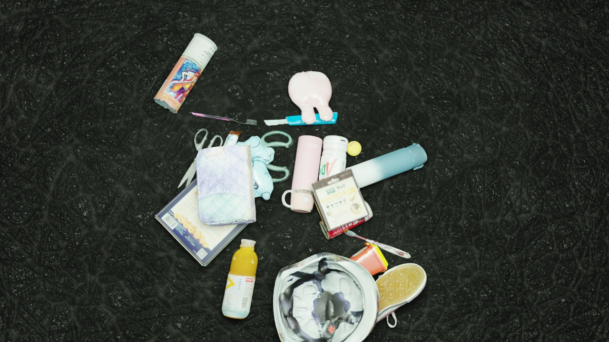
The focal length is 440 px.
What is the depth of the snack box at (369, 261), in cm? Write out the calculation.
Edge pixels: (360, 249), (386, 269)
Actual size across the line of sight: about 8.5 cm
Apparent size = sqrt((386 - 360)^2 + (269 - 249)^2) = 33 px
Distance from the camera = focal length * actual size / apparent size = 440 * 8.5 / 33 = 113.3 cm
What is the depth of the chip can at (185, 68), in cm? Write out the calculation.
Edge pixels: (209, 38), (164, 107)
Actual size across the line of sight: about 22.3 cm
Apparent size = sqrt((209 - 164)^2 + (107 - 38)^2) = 82 px
Distance from the camera = focal length * actual size / apparent size = 440 * 22.3 / 82 = 119.7 cm
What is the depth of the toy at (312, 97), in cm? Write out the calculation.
Edge pixels: (310, 71), (310, 124)
Actual size across the line of sight: about 14.6 cm
Apparent size = 124 - 71 = 53 px
Distance from the camera = focal length * actual size / apparent size = 440 * 14.6 / 53 = 121.2 cm
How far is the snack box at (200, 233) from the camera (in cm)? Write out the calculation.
Edge pixels: (176, 195), (226, 245)
Actual size across the line of sight: about 18.2 cm
Apparent size = sqrt((226 - 176)^2 + (245 - 195)^2) = 71 px
Distance from the camera = focal length * actual size / apparent size = 440 * 18.2 / 71 = 112.8 cm
